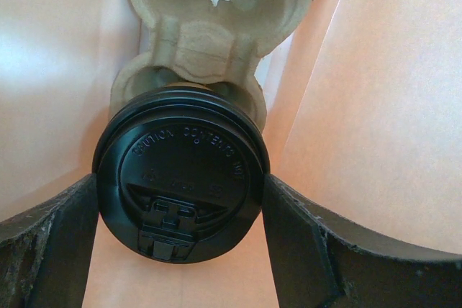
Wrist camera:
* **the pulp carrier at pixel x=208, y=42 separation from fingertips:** 7.8 cm.
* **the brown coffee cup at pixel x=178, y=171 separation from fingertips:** 1.3 cm.
